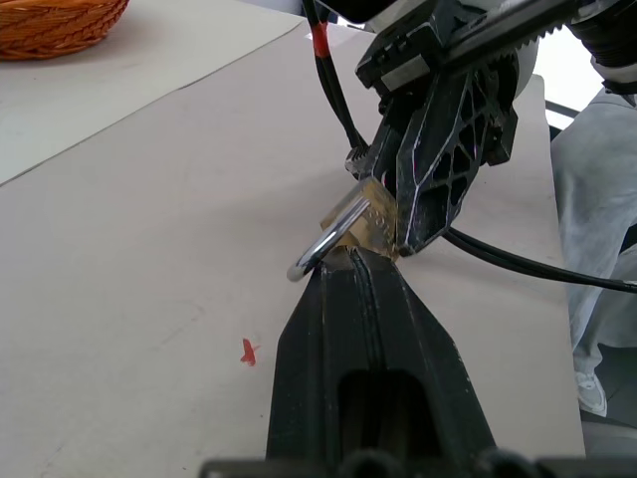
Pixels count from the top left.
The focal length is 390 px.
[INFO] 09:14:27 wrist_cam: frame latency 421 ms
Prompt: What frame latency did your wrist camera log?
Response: 421 ms

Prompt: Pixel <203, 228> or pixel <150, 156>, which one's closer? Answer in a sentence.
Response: In the depth comparison of pixel <150, 156> and pixel <203, 228>, the closer one is pixel <203, 228>.

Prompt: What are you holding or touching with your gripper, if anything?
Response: The tips of my gripper are at a brass-coloured padlock with a silver shackle.

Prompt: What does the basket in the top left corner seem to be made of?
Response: Woven wicker or a similar material

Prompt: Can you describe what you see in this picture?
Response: Two black robot grippers meet around a brass-coloured padlock above a pale tabletop, with part of an orange-brown basket at the top left and a person's grey trousers and shoe at the right.

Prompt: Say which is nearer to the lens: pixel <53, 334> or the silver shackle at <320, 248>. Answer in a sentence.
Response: Depth-wise, of pixel <53, 334> and the silver shackle at <320, 248>, the nearer is the silver shackle at <320, 248>.

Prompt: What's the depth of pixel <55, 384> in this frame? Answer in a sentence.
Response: The depth of pixel <55, 384> is 17.1 cm.

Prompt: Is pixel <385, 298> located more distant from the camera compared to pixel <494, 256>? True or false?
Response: False.

